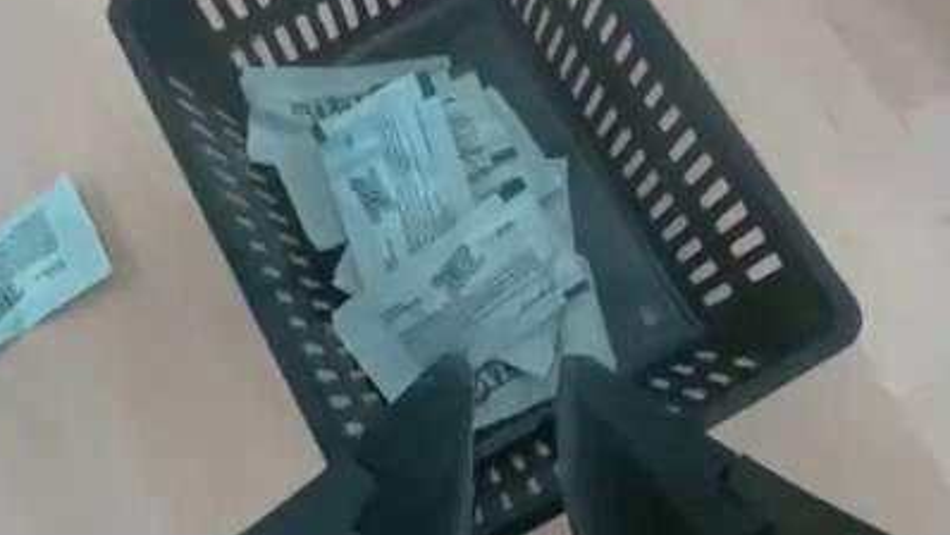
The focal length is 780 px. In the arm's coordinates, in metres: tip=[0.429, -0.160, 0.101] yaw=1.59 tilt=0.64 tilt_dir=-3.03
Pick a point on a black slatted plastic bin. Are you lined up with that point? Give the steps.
Black slatted plastic bin: at (724, 206)
Going straight down, the gripper lands at: (502, 450)
Gap right in the picture ≈ 0.052 m
Gap up in the picture ≈ 0.053 m
Picture right, in the arm's axes = (cos(yaw), sin(yaw)) = (cos(1.59), sin(1.59)) = (-0.019, 1.000)
Picture up, in the arm's axes = (-sin(yaw), cos(yaw)) = (-1.000, -0.019)
Move = gap right · picture right + gap up · picture up = 0.052 · (-0.019, 1.000) + 0.053 · (-1.000, -0.019) = (-0.054, 0.051) m
New position = tip + move = (0.429, -0.160) + (-0.054, 0.051) = (0.375, -0.109) m
Length of the move = √((-0.054)² + 0.051²) = 0.074 m
Lined up (within 0.02 m)? 0.074 ≥ 0.02, so no
